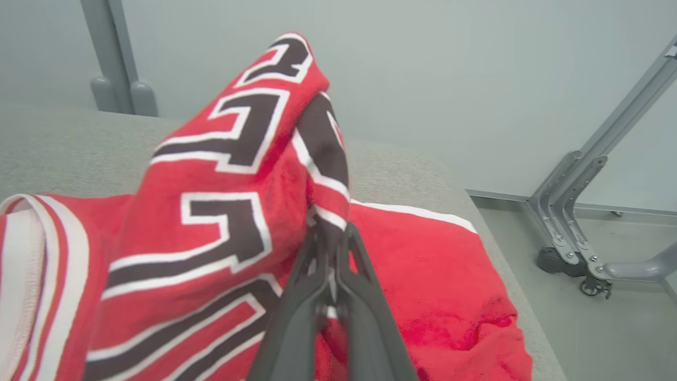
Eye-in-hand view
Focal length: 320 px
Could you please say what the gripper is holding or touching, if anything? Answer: Red fabric with black and white markings
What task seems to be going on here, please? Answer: Handling or folding a garment
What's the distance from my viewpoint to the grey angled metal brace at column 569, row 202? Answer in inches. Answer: 33.6
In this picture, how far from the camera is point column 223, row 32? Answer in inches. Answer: 21.5
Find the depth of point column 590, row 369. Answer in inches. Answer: 25.6
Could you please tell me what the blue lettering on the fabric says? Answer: The lettering is not blue; it is black with white outlines, and it isn't clearly readable.
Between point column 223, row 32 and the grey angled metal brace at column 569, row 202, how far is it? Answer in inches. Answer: 35.6
